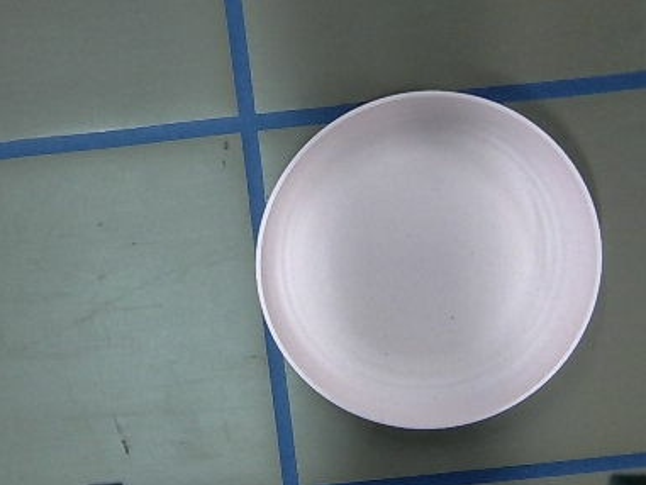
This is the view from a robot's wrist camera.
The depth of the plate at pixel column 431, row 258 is 0.480 metres.
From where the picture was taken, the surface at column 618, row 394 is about 0.502 metres away.
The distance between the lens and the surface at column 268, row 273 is 0.466 metres.
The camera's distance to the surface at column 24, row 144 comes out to 0.467 metres.
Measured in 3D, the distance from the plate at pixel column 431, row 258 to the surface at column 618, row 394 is 0.149 metres.
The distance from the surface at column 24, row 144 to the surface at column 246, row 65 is 0.143 metres.
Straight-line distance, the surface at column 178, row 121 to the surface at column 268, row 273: 0.106 metres.
